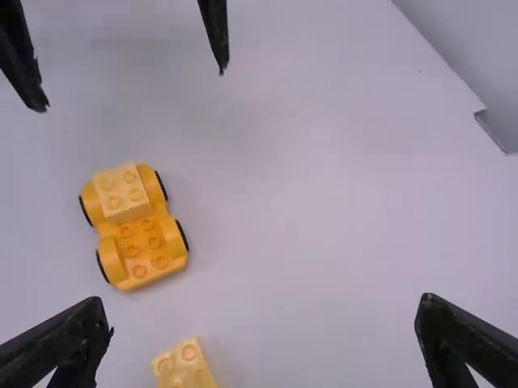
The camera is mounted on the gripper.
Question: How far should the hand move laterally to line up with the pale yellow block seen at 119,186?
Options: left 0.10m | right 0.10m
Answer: left 0.10m

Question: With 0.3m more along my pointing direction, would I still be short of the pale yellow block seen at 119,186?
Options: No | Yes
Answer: No

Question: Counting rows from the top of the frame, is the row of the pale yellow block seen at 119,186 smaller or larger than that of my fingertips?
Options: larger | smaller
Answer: smaller

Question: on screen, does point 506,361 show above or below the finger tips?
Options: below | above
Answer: below

